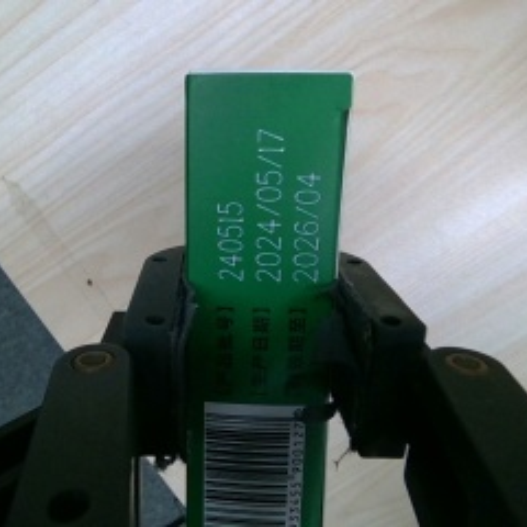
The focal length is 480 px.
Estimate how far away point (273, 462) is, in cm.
9.4
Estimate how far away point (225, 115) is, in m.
0.09
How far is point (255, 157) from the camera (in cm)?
8.6
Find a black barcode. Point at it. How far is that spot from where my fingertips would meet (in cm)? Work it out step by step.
Where the fingertips would meet: pixel (253, 295), depth ≈ 11.4 cm
Black barcode: pixel (253, 433), depth ≈ 9.3 cm
Forward = object depth − fingertip depth = 9.3 − 11.4 = -2.1 cm
Right of the fingertips ≈ -0.2 cm
Down from the fingertips ≈ 2.6 cm
Distance = √(forward² + right² + down²) = √((-2.1)² + (-0.2)² + 2.6²) = 3.3 cm
